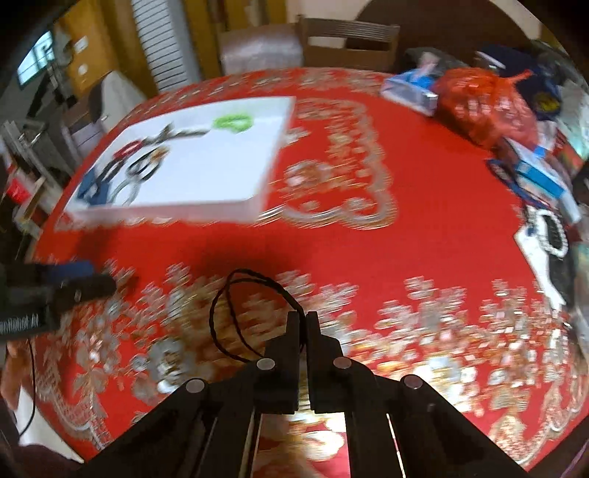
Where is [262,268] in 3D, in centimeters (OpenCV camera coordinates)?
(-2.7, 0.6, 17.9)

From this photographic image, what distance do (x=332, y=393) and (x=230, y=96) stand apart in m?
0.49

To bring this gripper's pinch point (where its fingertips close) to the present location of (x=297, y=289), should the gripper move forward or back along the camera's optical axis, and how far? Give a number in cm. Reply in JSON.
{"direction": "forward", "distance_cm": 4.1}

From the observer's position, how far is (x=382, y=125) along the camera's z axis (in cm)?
27.4

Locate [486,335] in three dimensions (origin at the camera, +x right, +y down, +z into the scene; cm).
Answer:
(16.6, 6.6, 14.0)

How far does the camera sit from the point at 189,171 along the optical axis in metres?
0.24

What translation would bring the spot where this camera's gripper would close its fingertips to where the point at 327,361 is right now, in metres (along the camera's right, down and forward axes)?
(0.011, 0.003, -0.048)

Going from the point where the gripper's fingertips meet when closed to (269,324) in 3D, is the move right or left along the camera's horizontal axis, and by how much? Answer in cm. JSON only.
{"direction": "left", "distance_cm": 2.1}

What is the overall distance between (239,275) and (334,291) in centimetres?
7.6

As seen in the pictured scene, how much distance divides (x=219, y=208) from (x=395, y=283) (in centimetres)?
15.7

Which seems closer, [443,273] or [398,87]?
[443,273]

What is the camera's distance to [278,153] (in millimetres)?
244

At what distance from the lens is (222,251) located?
18.8cm

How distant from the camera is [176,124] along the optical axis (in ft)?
0.97

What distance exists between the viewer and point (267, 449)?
4.59 inches

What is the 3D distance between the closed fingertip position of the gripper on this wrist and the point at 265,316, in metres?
0.04

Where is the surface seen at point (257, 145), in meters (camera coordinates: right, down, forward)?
(-0.048, -0.143, 0.253)

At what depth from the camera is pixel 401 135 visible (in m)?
0.26

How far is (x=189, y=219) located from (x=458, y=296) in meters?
0.26

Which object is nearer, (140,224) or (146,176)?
(140,224)

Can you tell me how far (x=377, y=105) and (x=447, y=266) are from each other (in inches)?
12.15

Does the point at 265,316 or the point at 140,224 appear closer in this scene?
the point at 265,316

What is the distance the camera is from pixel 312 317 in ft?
0.37

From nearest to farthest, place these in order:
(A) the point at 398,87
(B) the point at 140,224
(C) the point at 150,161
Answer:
(B) the point at 140,224, (C) the point at 150,161, (A) the point at 398,87

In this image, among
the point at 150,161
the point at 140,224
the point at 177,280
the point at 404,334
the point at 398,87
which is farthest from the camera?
the point at 398,87

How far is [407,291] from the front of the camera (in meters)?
0.16

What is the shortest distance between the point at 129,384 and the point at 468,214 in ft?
1.24
